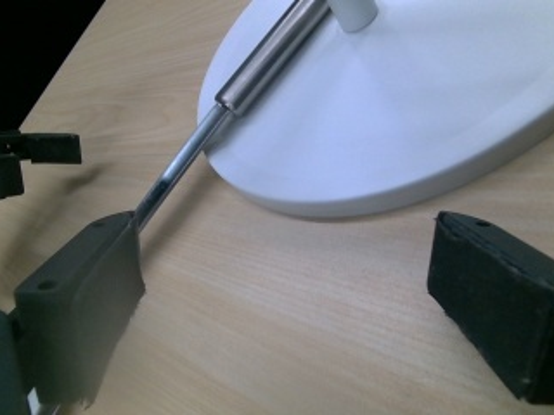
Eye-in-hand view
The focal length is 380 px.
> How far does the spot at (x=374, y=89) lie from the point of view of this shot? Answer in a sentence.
The spot at (x=374, y=89) has a depth from the camera of 15.9 centimetres.
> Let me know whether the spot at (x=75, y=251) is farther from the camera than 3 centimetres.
yes
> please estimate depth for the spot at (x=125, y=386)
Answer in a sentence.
The distance between the lens and the spot at (x=125, y=386) is 16.7 centimetres.
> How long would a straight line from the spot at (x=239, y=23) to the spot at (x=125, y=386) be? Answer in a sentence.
Between the spot at (x=239, y=23) and the spot at (x=125, y=386), the distance is 22.9 centimetres.
